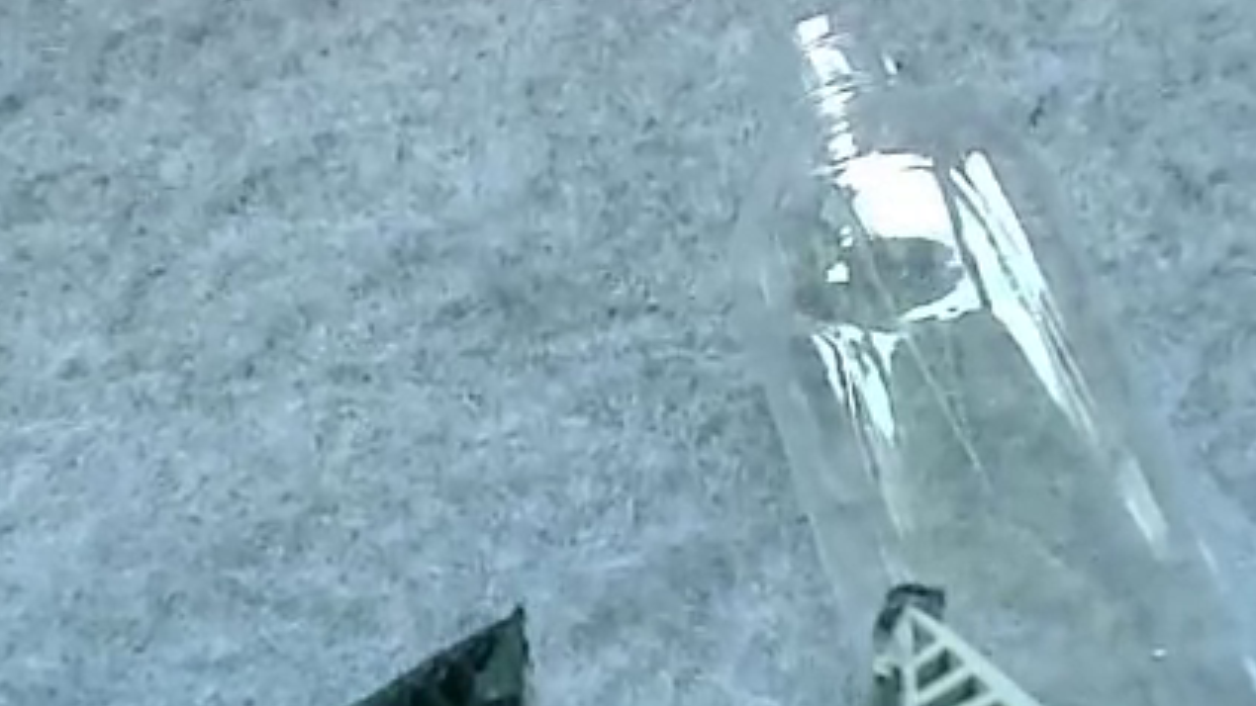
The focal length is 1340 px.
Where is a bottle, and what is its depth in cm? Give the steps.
Location: (975, 458)
Edges: (820, 545), (1130, 389)
Size in pixels = sqrt((1130 - 820)**2 + (545 - 389)**2) = 347 px
Actual size ~ 4.8 cm
Depth = focal length * actual size / size in pixels = 1340 * 4.8 / 347 = 18.5 cm
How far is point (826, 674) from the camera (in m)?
0.170
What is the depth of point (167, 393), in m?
0.188
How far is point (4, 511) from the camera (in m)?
0.182
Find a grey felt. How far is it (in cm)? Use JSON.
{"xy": [185, 182], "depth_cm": 20.0}
